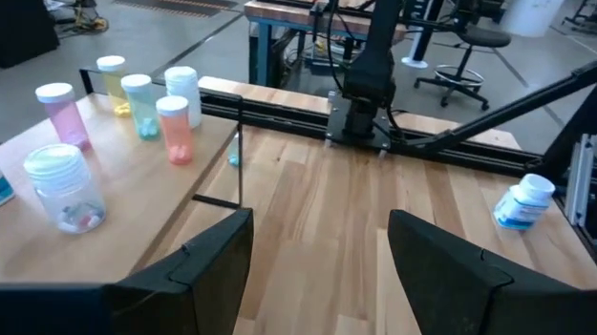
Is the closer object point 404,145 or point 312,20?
point 404,145

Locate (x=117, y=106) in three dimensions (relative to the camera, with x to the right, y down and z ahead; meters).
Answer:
(-0.208, -0.070, 0.355)

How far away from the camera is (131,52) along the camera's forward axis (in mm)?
2957

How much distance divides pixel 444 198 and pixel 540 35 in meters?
5.74

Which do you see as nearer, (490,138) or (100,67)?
(100,67)

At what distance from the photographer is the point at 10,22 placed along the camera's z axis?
96.58 inches

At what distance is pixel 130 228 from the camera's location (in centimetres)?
23.6

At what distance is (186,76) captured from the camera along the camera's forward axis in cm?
31.9

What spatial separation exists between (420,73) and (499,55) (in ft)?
4.84

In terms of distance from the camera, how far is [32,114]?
2024 millimetres

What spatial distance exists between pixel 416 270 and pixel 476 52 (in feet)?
15.42

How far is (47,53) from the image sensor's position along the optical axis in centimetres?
275.5

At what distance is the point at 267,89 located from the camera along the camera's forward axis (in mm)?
780

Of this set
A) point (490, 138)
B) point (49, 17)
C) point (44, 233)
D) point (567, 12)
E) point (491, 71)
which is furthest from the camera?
point (567, 12)

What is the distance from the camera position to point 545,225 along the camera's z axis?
0.49 meters

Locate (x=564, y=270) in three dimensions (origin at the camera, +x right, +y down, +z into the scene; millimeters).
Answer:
(370, 144, 424)

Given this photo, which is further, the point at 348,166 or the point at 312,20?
the point at 312,20

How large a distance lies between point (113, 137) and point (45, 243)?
0.440 ft

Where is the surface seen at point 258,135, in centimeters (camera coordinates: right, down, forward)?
(-8.0, -6.5, 61.9)

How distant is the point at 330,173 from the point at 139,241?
36.4 cm

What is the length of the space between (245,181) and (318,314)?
0.796ft

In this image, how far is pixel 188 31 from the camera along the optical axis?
357.3cm

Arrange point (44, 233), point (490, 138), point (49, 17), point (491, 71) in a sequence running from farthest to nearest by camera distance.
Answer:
point (491, 71) → point (49, 17) → point (490, 138) → point (44, 233)
